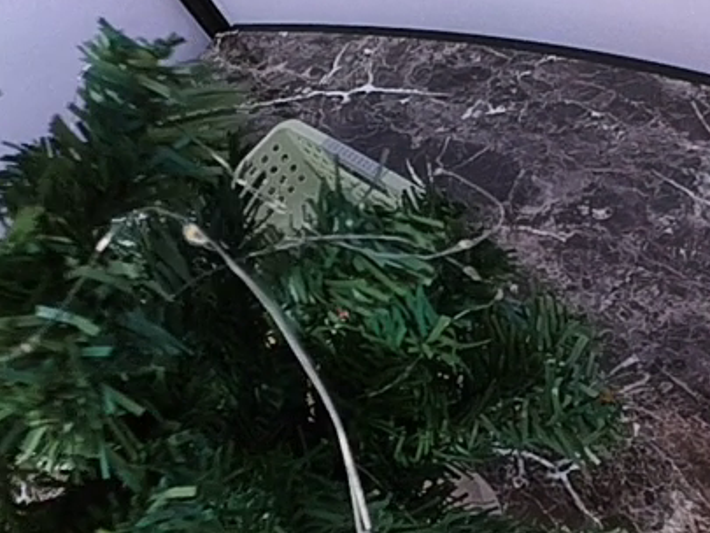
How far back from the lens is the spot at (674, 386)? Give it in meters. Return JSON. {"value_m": 0.362}
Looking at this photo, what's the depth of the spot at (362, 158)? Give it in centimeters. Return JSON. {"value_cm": 47.1}
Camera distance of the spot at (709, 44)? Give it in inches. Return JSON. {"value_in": 18.4}
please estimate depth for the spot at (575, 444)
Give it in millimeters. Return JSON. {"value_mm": 175}
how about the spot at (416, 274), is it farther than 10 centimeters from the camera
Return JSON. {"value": true}
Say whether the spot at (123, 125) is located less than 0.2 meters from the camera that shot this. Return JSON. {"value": true}
